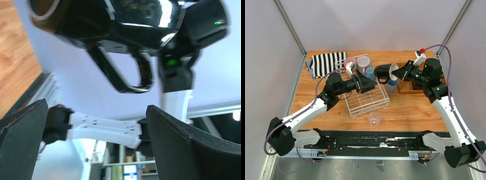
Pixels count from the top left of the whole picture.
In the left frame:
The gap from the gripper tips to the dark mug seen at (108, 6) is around 7 cm.
